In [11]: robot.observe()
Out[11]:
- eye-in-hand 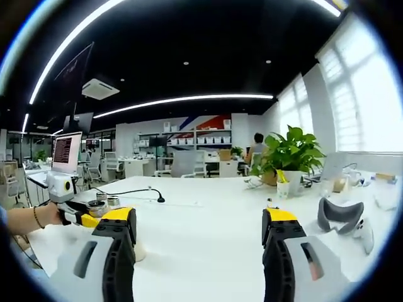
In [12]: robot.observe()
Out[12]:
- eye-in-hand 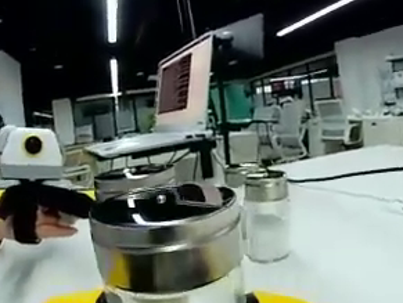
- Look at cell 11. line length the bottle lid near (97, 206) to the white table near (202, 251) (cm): 27
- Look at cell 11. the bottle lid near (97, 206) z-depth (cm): 22
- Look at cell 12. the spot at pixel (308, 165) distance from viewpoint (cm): 79
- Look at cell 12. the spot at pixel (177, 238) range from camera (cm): 8
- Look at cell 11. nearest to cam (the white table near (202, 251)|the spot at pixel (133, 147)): white table near (202, 251)
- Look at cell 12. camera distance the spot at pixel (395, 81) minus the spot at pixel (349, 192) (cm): 355
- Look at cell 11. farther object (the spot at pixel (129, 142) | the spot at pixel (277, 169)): spot at pixel (129, 142)
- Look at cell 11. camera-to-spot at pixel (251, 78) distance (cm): 267
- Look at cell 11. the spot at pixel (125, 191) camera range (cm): 72
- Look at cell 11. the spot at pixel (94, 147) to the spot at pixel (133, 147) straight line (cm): 171
